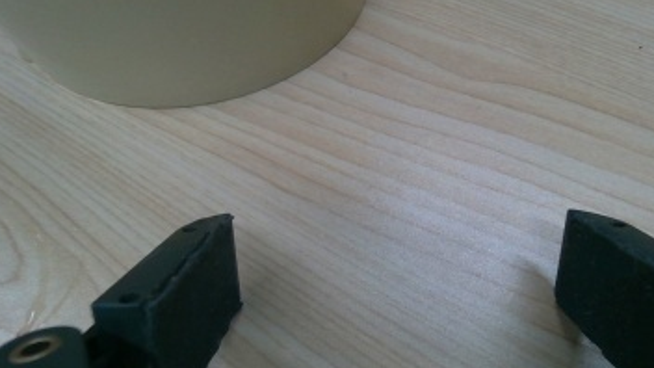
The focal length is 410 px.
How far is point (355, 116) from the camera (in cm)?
12.8
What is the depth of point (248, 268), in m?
0.10
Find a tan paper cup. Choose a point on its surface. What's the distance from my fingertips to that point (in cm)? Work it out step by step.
Where the fingertips would meet: pixel (395, 227), depth ≈ 11.2 cm
Tan paper cup: pixel (145, 43), depth ≈ 10.6 cm
Forward = object depth - fingertip depth = 10.6 - 11.2 = -0.6 cm
Right of the fingertips ≈ -6.6 cm
Down from the fingertips ≈ -4.9 cm
Distance = √(forward² + right² + down²) = √((-0.6)² + (-6.6)² + (-4.9)²) = 8.2 cm
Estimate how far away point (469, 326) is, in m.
0.10
